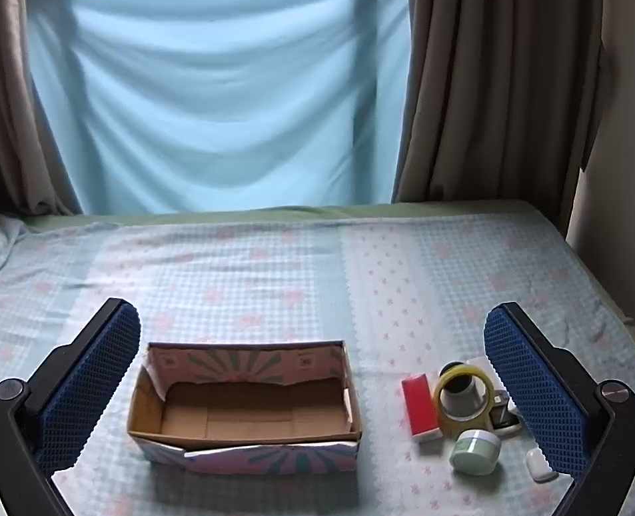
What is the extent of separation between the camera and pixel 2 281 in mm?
841

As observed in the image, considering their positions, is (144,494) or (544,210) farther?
(544,210)

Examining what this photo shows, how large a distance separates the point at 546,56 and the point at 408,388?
0.93 metres

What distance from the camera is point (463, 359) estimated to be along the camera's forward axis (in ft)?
2.30

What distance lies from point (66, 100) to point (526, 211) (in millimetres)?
1473

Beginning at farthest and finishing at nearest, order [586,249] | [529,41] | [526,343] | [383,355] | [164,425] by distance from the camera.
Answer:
[586,249] > [529,41] > [383,355] > [164,425] > [526,343]

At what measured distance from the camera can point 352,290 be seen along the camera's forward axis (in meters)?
0.86

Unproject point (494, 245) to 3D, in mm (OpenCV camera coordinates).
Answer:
(436, -19, 949)

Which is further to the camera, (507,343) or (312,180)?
(312,180)

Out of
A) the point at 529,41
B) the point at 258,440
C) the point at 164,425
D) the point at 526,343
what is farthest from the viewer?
the point at 529,41

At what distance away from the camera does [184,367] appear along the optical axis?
64.9cm

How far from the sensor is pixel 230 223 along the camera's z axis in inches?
41.16

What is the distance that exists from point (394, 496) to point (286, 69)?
3.553 ft

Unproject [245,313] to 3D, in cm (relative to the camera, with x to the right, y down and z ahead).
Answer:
(-14.3, 11.4, 81.5)

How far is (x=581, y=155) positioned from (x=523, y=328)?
116.2 cm

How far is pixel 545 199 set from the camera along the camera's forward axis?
112.4cm

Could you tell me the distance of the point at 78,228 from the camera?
101.7 cm

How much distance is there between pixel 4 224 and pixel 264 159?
85.4 cm

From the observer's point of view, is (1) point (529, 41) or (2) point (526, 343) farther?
(1) point (529, 41)

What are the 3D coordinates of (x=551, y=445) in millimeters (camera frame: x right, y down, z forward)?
(56, 48, 81)

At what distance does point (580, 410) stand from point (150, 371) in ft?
2.09

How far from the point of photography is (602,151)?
93.0 cm

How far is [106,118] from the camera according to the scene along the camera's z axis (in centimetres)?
114.7
